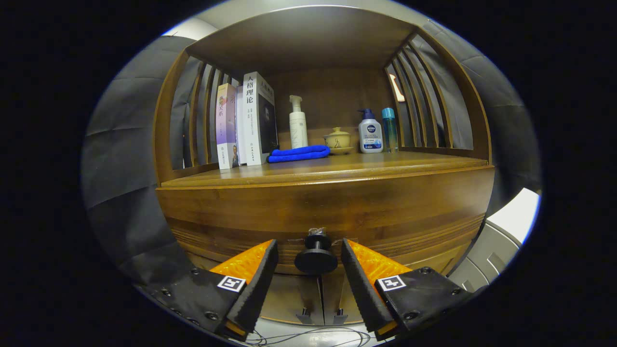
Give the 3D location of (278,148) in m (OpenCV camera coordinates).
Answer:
(-0.104, -0.113, 0.474)

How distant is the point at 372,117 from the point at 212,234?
1.496ft

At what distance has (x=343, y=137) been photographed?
15.38 inches

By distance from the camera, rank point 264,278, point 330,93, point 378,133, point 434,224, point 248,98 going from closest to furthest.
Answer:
1. point 264,278
2. point 434,224
3. point 248,98
4. point 378,133
5. point 330,93

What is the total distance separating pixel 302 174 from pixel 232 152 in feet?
0.817

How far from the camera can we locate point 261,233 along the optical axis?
6.50 inches

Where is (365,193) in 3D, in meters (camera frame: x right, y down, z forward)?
(0.050, 0.014, 0.144)

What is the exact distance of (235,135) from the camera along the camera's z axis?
332 millimetres

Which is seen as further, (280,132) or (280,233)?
(280,132)

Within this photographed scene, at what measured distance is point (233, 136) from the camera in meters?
0.325

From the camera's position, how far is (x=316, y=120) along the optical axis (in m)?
0.473

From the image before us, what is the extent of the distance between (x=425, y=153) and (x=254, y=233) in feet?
1.196

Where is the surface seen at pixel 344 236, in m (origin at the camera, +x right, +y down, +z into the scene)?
(0.034, 0.069, 0.155)

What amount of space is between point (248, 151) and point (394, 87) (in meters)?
0.500

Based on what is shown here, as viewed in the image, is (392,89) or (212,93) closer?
(212,93)

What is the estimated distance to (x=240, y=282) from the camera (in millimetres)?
60

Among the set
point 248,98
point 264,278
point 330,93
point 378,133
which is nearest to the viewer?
point 264,278

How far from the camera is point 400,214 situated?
14.5cm

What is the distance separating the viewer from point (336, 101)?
452 millimetres

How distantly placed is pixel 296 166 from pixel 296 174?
7.5 cm

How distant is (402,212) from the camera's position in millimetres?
144

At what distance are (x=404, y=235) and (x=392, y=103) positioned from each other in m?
0.490

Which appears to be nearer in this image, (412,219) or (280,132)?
(412,219)
